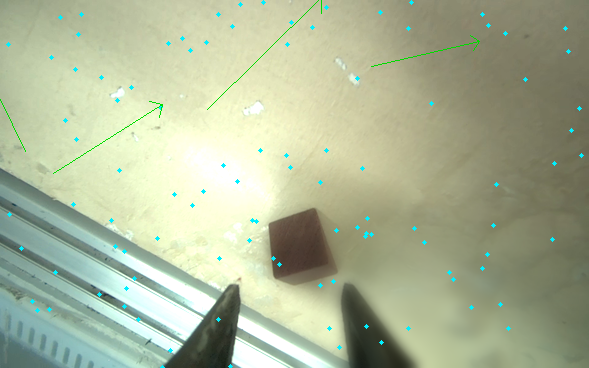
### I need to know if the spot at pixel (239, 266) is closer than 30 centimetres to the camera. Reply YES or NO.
YES

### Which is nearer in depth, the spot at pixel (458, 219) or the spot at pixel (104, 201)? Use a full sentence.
Of the spot at pixel (458, 219) and the spot at pixel (104, 201), the camera is closer to the spot at pixel (458, 219).

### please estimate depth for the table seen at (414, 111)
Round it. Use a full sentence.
Measured from the camera, the table seen at (414, 111) is 10 centimetres away.

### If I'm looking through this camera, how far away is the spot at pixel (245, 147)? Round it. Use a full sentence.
In this image, the depth of the spot at pixel (245, 147) is roughly 11 centimetres.

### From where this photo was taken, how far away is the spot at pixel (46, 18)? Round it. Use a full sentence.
Along the camera's viewing axis, the spot at pixel (46, 18) is 12 centimetres out.

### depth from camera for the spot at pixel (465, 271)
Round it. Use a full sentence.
Along the camera's viewing axis, the spot at pixel (465, 271) is 11 centimetres out.

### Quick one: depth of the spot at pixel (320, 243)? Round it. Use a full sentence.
The scene depth at the spot at pixel (320, 243) is 11 centimetres.

